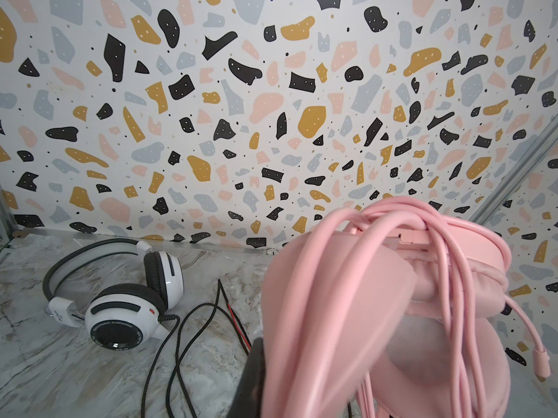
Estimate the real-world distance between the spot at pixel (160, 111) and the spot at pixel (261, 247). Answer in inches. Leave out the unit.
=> 15.3
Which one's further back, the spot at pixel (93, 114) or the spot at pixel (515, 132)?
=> spot at pixel (515, 132)
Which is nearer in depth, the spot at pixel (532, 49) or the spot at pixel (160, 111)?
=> spot at pixel (160, 111)
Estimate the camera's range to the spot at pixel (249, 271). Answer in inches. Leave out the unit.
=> 22.1
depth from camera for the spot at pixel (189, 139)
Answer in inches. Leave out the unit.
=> 18.5
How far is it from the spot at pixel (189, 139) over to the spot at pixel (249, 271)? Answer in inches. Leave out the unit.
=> 12.0
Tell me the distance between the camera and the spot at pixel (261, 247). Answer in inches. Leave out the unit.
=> 26.0
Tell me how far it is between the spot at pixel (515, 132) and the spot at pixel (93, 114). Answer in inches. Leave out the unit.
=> 37.2
